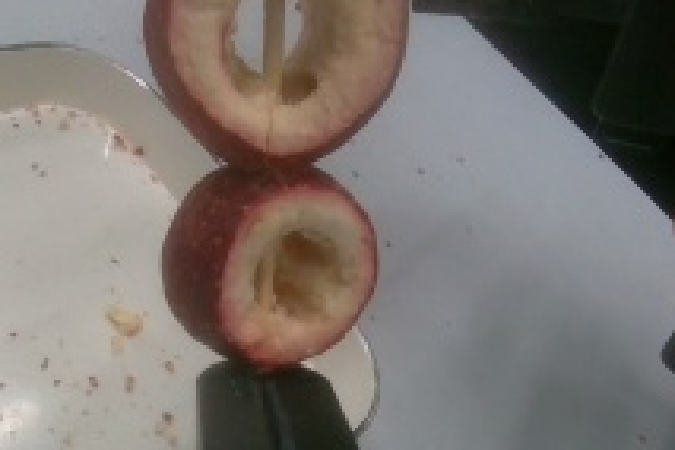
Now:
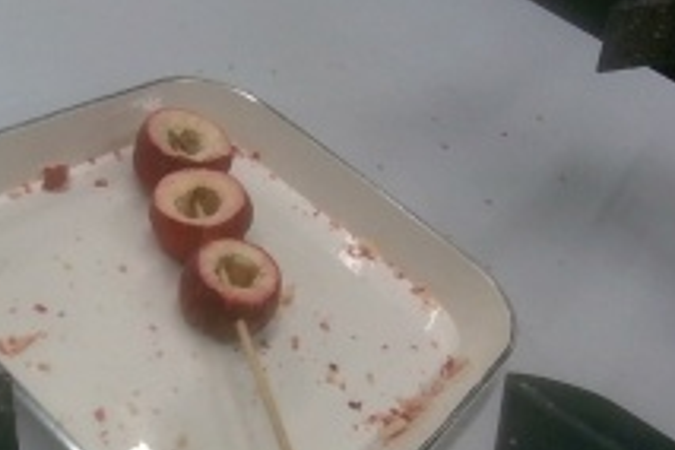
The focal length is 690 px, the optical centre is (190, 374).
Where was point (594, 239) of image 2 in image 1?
[486, 301]
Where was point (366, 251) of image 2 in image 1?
hidden
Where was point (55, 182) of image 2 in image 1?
out of view
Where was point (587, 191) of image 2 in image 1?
[491, 248]
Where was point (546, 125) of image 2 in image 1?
[466, 169]
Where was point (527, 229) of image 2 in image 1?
[421, 281]
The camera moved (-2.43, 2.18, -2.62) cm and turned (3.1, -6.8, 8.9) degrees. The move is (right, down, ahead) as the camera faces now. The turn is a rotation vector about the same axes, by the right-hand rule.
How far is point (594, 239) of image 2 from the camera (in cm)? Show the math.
Match in image 1: (486, 301)
Lens distortion: small
Without the rotation = (486, 301) rotated by (-3.1, 6.8, -8.9) degrees = (573, 281)
Disparity in y = 281 - 239 = 42 px
Pixels from centre = 281 - 374 = -93 px
Depth = (focal length × move down - pixels from centre × move ahead) / disparity = (690 × 2.18 - (-93) × (-2.62)) / 42 = (1504.2 - 243.66) / 42 = 1260.54 / 42 = 30.0 cm
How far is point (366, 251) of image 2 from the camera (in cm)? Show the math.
Match in image 1: hidden, so can't triangulate
Depth ≈ 24.0 cm
